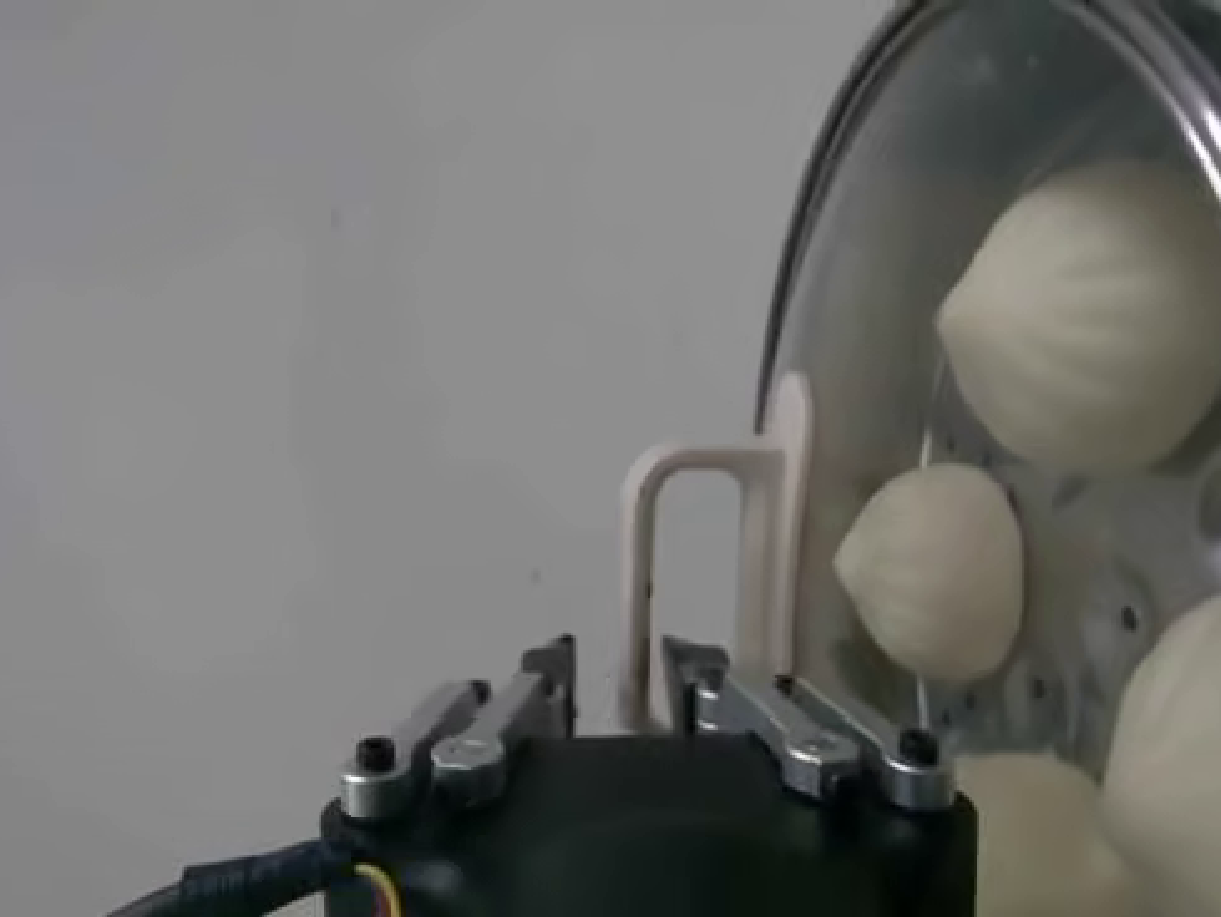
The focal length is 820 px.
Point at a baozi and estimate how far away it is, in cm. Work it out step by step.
Pixel: (1095, 310)
Opposite edges: (987, 240), (1219, 390)
Size in the image = sqrt((1219 - 987)^2 + (390 - 240)^2) = 276 px
Actual size: about 6.4 cm
Distance = focal length * actual size / size in the image = 820 * 6.4 / 276 = 19.0 cm
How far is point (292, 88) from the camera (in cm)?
50.8
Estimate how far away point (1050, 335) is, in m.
0.199
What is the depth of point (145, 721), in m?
0.567
